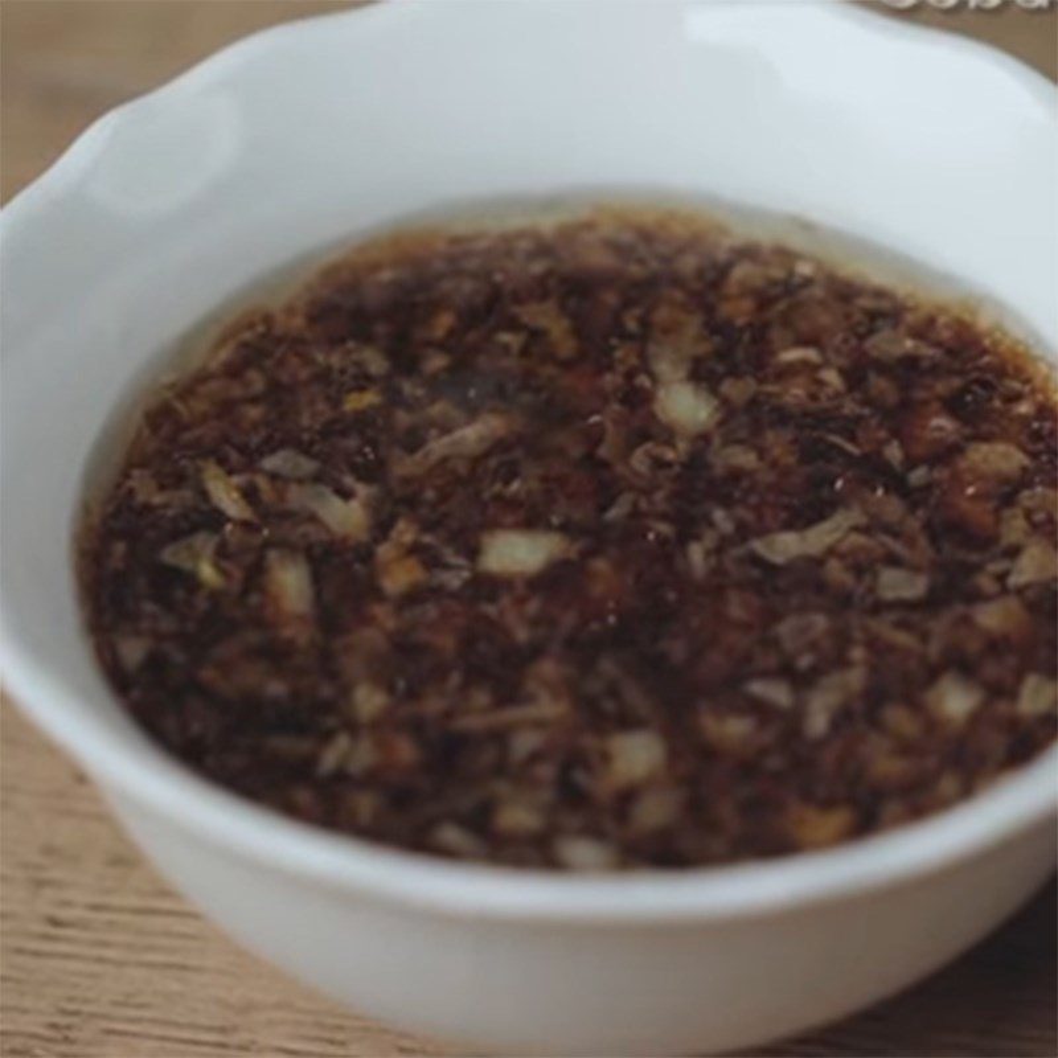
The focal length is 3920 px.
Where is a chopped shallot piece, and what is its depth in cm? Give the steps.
Pixel: (458, 445)
Endpoints: (394, 471), (513, 419)
Size in pixels = √((513 - 394)² + (471 - 419)²) = 130 px
Real size ≈ 1.2 cm
Distance = focal length × real size / size in pixels = 3920 × 1.2 / 130 = 36.2 cm
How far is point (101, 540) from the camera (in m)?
0.355
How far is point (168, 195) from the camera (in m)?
0.378
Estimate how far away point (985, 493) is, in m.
0.355
